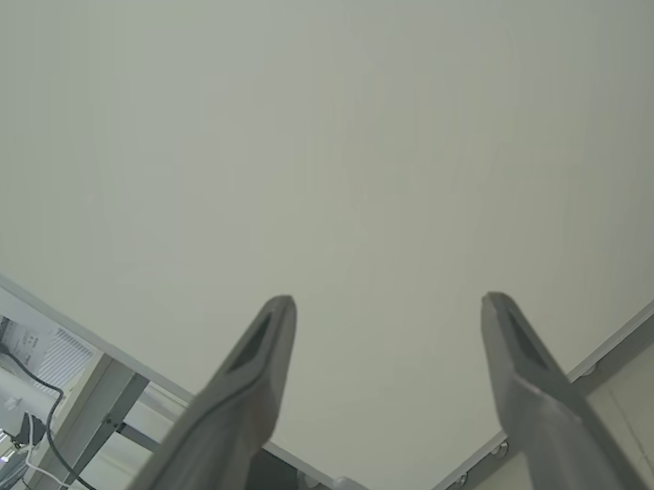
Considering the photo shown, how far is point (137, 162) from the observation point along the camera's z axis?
2.318ft

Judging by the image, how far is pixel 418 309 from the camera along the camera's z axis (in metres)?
0.738

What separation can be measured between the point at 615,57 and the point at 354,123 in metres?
0.355

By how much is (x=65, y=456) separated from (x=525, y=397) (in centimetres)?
122.6

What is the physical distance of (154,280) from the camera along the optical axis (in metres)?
0.782

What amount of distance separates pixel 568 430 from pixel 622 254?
704 millimetres

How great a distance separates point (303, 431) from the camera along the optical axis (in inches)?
34.18

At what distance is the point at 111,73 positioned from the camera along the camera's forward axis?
0.661m

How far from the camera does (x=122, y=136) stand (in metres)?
0.694

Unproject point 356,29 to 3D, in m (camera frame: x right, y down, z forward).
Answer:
(0.039, -0.281, 0.594)

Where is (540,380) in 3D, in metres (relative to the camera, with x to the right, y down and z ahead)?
(0.039, 0.025, 0.081)

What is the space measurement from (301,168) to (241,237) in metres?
0.146

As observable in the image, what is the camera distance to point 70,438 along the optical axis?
103.6 centimetres

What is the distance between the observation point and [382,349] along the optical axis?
2.546 feet

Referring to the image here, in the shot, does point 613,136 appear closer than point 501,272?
Yes

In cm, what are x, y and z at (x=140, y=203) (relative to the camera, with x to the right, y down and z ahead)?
(-27.8, -6.3, 73.2)

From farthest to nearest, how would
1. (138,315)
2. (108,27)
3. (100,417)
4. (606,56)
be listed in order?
(100,417)
(138,315)
(108,27)
(606,56)

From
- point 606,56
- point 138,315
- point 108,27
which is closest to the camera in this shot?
point 606,56

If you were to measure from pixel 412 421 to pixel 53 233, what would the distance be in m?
0.668

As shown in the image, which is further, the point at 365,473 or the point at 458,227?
the point at 365,473

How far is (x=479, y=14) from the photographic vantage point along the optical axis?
563 millimetres

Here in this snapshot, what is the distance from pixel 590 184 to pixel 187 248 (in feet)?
2.004
